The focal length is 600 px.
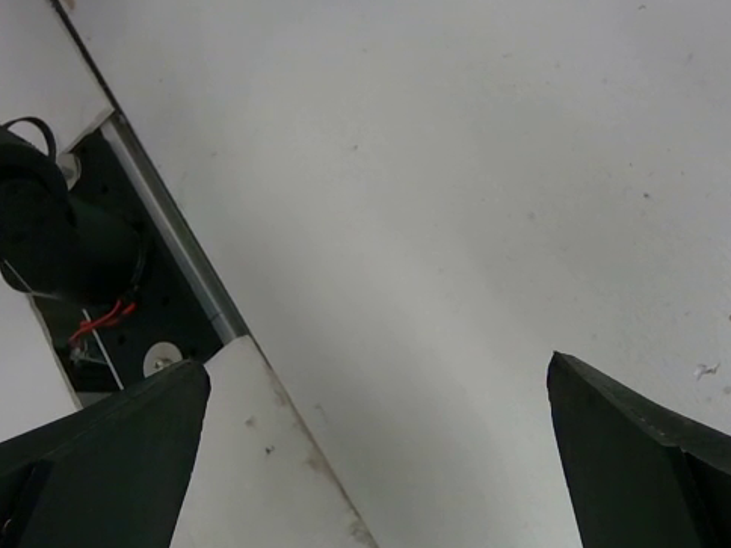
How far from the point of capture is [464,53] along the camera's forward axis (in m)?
0.340

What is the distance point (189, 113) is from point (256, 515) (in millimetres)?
262

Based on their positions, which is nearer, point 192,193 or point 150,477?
point 150,477

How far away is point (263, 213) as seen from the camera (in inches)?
14.60

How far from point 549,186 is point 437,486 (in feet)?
0.537

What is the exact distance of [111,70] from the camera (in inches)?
17.72

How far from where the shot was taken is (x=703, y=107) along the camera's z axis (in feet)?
0.928

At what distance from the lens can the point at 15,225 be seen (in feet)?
0.968

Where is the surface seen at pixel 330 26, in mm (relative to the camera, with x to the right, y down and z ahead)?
(-22, -155, 381)

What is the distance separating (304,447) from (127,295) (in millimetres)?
154

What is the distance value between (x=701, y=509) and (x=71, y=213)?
0.336 m

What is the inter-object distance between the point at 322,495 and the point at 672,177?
0.242 m

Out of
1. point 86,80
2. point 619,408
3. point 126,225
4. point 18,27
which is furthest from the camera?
point 18,27

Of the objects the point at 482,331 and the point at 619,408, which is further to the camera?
the point at 482,331

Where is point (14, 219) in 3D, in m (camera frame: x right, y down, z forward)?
(-0.168, -0.026, 0.293)

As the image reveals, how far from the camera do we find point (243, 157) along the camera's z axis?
15.19 inches

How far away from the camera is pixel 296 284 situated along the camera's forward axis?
1.154ft

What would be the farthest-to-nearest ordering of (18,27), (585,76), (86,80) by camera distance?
(18,27)
(86,80)
(585,76)

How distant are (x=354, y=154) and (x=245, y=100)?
0.092m

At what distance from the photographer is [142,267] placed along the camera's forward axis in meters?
0.384

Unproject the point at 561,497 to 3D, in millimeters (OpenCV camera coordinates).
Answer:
(92, 105, 272)

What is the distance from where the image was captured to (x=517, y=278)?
0.990 ft

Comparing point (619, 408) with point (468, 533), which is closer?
point (619, 408)
